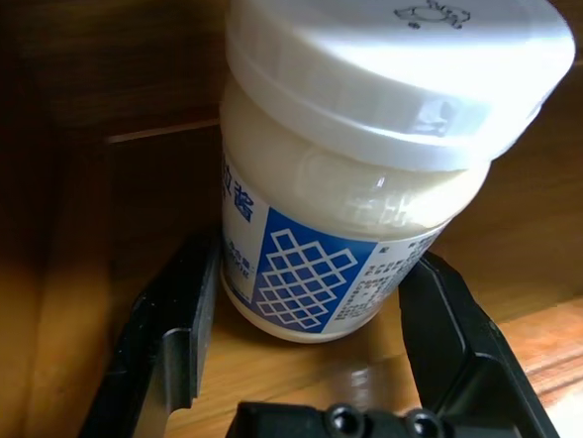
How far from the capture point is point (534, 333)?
0.128m

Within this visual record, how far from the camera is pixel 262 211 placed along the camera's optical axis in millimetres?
73

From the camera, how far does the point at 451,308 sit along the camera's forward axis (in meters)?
0.083

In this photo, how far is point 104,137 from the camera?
0.542 feet

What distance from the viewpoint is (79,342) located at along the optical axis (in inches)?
4.53

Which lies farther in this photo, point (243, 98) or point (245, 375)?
point (245, 375)

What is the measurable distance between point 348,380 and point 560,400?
6.5 cm

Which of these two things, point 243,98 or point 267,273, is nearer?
point 243,98

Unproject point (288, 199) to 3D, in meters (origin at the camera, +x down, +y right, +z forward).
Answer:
(-0.003, -0.001, 0.068)

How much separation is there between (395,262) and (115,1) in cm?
12.9

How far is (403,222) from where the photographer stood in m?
0.069

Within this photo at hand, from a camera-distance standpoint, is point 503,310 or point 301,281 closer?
point 301,281

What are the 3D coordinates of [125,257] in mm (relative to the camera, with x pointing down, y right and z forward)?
(13, -57, 133)

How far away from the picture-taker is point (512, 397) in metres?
0.070

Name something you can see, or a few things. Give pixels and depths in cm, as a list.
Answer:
- squat white plastic jar (366, 162): 5.8 cm

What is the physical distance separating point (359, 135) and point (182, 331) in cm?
4.7

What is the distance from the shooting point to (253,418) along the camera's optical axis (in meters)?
0.060

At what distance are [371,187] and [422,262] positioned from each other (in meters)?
0.042
